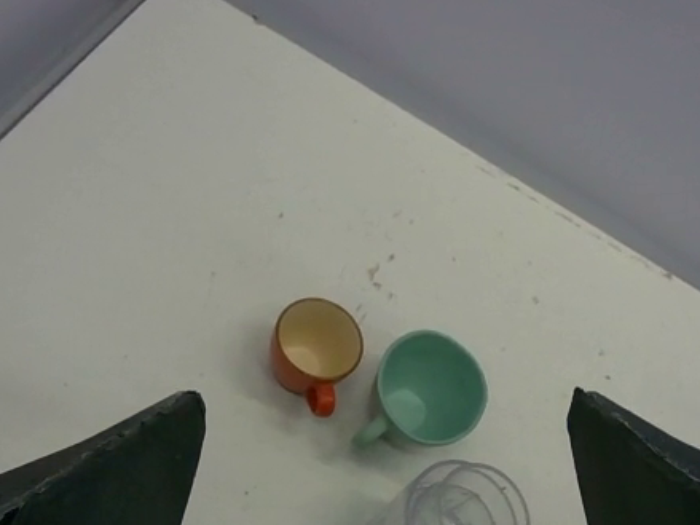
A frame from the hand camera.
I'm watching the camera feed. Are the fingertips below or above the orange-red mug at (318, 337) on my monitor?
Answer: below
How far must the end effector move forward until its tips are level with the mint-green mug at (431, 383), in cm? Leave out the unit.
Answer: 22.5
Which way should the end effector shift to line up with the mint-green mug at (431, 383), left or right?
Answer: right
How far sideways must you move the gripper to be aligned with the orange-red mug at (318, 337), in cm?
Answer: 6.0 left
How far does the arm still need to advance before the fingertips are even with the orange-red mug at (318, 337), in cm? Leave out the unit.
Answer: 21.5
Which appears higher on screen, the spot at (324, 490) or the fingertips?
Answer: the fingertips
